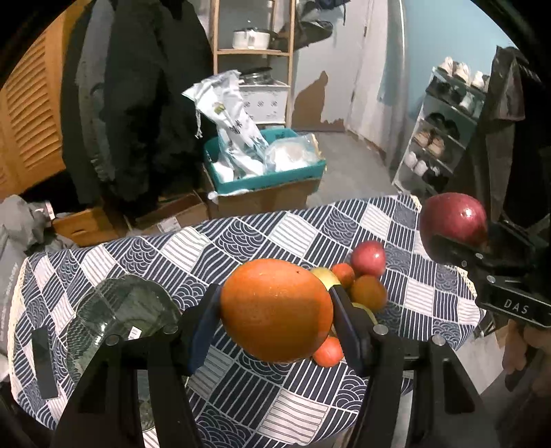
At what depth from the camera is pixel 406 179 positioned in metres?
1.160

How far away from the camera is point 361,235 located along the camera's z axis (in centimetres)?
42.7

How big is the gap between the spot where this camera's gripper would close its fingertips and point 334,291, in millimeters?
41

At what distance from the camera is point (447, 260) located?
0.397 ft

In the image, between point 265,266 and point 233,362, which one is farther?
point 233,362

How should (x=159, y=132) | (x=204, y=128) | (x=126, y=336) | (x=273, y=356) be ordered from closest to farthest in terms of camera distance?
1. (x=273, y=356)
2. (x=126, y=336)
3. (x=159, y=132)
4. (x=204, y=128)

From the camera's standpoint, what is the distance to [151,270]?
32.0 centimetres

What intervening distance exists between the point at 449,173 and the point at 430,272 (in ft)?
2.894

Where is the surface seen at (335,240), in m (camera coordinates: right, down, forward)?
(0.124, 0.017, 0.413)

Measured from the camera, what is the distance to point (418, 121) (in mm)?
893

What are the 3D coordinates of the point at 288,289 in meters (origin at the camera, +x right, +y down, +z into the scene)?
(0.006, 0.025, 0.089)

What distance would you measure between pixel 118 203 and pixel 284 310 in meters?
0.932

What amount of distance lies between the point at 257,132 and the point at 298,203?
0.286 meters

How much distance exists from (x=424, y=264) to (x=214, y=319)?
18.53 inches

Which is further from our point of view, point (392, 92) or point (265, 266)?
point (392, 92)

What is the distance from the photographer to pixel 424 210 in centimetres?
14.8

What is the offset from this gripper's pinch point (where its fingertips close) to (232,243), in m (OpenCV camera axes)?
(-0.073, -0.015, 0.240)

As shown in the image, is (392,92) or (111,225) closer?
(111,225)

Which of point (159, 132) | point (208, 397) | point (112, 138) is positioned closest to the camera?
point (208, 397)

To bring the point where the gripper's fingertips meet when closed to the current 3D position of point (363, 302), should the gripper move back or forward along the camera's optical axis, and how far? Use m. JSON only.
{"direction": "forward", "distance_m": 0.159}

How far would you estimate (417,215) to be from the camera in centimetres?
46.8

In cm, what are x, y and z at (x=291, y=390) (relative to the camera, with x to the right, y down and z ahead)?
(2.3, 20.8, 22.1)

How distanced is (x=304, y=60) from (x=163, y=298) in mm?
1727

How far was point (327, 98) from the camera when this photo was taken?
1.502 meters

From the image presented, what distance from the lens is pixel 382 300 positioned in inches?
11.23

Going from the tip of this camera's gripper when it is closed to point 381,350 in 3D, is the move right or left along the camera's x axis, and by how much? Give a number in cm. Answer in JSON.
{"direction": "right", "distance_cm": 3.9}

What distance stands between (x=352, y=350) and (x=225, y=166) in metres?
0.628
